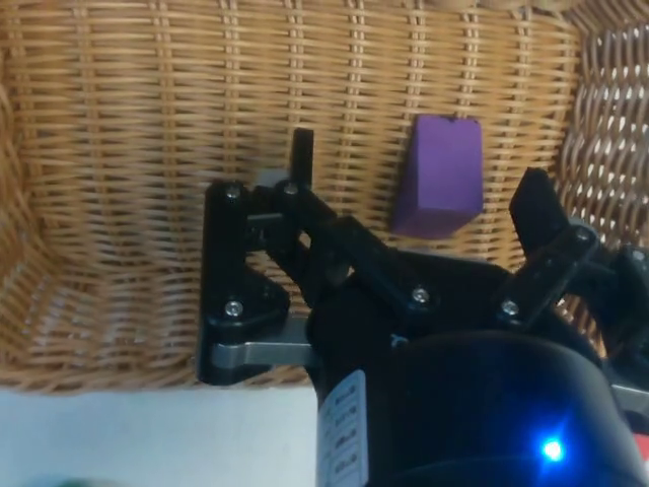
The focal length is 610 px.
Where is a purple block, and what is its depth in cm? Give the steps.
Position in the image: (439, 175)
Edge pixels: (432, 238), (451, 118)
Size in the image = √((451 − 432)² + (238 − 118)²) = 121 px
Physical size ≈ 5.8 cm
Distance = focal length × physical size ÷ size in the image = 610 × 5.8 ÷ 121 = 29.2 cm
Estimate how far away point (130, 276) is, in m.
0.293
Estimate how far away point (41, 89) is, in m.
0.252
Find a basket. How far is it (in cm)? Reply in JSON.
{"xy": [122, 152], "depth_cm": 26.8}
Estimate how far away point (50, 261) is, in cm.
28.3
